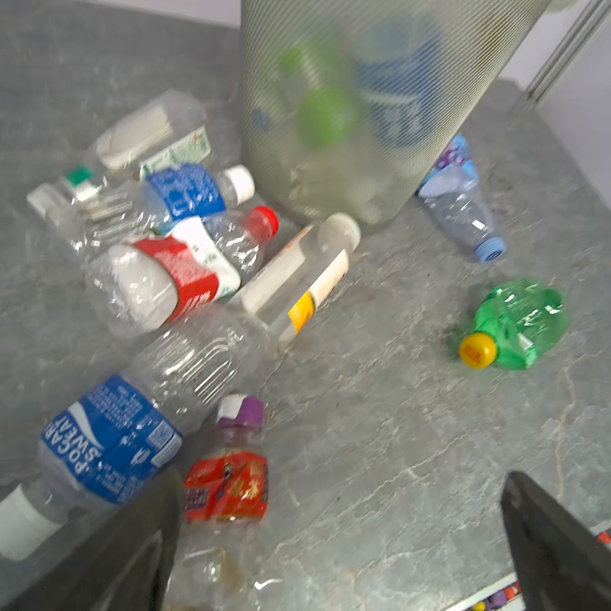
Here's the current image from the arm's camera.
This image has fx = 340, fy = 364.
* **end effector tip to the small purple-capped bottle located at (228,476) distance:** 0.142 m.
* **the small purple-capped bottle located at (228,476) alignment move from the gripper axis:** Left by 0.062 m, down by 0.097 m.
